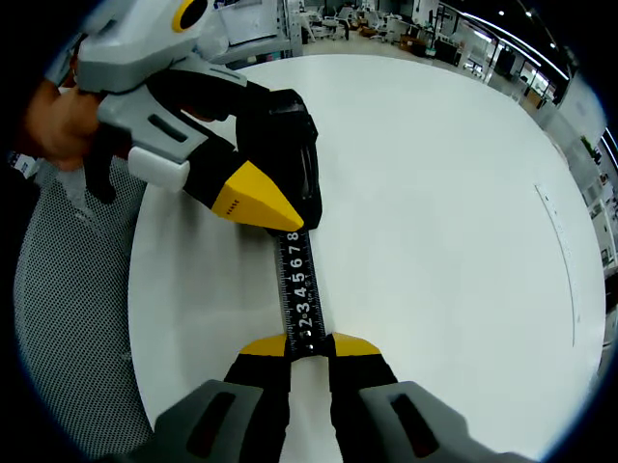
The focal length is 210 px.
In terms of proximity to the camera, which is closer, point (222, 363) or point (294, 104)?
point (294, 104)

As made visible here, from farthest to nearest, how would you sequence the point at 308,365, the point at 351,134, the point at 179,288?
the point at 351,134 → the point at 179,288 → the point at 308,365

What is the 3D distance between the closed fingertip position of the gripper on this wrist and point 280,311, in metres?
0.029

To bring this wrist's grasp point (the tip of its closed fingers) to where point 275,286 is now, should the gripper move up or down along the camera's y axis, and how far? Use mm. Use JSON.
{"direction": "up", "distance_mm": 28}

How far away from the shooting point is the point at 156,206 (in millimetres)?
175

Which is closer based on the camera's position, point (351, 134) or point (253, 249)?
point (253, 249)

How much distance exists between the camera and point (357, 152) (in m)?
0.186

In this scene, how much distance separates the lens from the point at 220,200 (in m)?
0.090

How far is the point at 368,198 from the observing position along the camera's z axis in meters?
0.165

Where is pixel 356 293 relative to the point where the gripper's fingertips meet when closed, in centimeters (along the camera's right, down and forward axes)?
(2.7, -2.4, 1.0)

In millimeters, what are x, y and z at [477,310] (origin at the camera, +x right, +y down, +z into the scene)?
(138, 60, 121)

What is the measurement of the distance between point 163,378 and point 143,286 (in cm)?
8.7

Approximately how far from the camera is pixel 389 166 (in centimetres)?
17.8

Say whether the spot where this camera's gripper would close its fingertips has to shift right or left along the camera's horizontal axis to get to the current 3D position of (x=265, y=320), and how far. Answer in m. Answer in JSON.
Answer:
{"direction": "left", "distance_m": 0.037}

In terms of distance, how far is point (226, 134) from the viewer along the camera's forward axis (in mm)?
212

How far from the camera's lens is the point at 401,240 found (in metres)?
0.149

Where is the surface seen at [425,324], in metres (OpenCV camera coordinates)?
(0.082, 0.063, 0.123)

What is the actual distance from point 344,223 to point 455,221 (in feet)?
0.349

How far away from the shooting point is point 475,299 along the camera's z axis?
125mm

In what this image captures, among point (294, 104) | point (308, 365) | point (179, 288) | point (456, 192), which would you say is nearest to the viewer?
point (294, 104)

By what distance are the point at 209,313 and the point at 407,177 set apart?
208 millimetres

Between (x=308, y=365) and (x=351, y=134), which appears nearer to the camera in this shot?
(x=308, y=365)

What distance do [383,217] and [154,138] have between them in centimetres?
16.2

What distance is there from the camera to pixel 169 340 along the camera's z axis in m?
0.122

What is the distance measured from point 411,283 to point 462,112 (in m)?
0.335

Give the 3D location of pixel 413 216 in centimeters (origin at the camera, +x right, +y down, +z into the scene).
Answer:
(8.5, -1.9, 15.6)

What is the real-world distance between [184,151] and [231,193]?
3.1 centimetres
